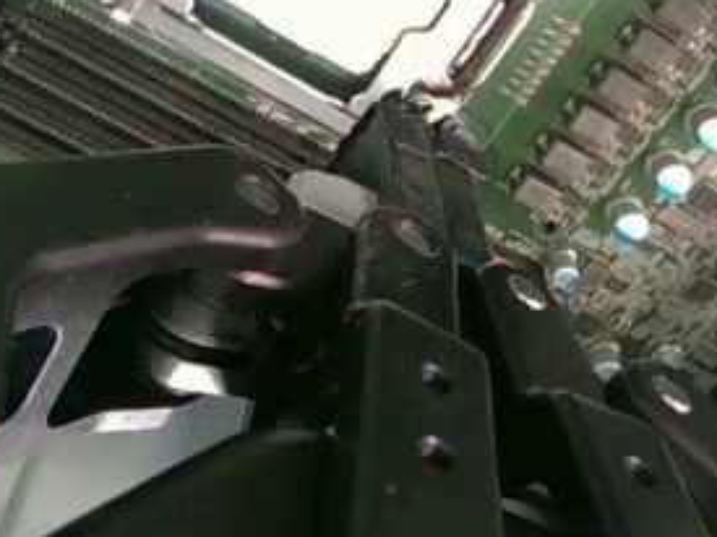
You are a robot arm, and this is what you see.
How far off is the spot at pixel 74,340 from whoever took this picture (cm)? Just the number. 9.5
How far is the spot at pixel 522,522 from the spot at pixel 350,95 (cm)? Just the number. 14.9
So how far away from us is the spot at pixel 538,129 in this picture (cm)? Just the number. 23.7
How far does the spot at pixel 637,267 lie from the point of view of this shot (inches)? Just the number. 10.1
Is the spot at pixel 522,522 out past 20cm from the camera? Nope.
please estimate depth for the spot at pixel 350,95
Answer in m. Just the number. 0.227
